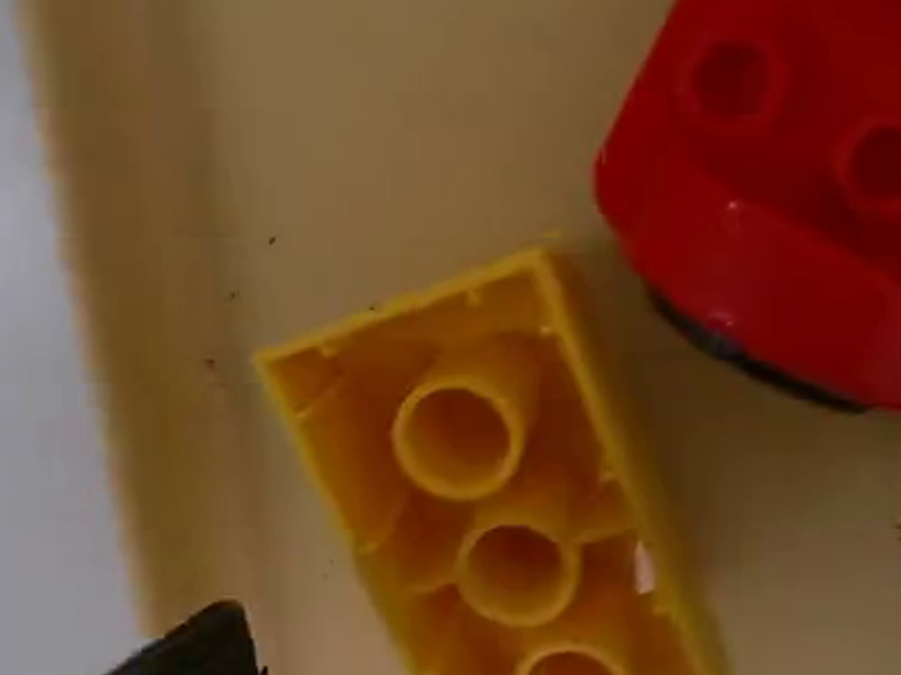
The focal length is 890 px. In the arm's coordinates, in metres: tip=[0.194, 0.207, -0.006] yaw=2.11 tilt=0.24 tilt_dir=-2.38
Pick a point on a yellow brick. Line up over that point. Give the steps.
Yellow brick: at (662, 619)
Going straight down, the gripper lands at: (591, 624)
Gap right in the picture ≈ 0.008 m
Gap up in the picture ≈ -0.002 m
Picture right, in the arm's axes = (cos(yaw), sin(yaw)) = (cos(2.11), sin(2.11)) = (-0.513, 0.858)
Picture up, in the arm's axes = (-sin(yaw), cos(yaw)) = (-0.858, -0.513)
Move = gap right · picture right + gap up · picture up = 0.008 · (-0.513, 0.858) + (-0.002) · (-0.858, -0.513) = (-0.002, 0.008) m
Target = tip + move = (0.194, 0.207) + (-0.002, 0.008) = (0.192, 0.215) m
Distance to move = √((-0.002)² + 0.008²) = 0.008 m
Already lined up (within 0.02 m)? 0.008 < 0.02, so yes
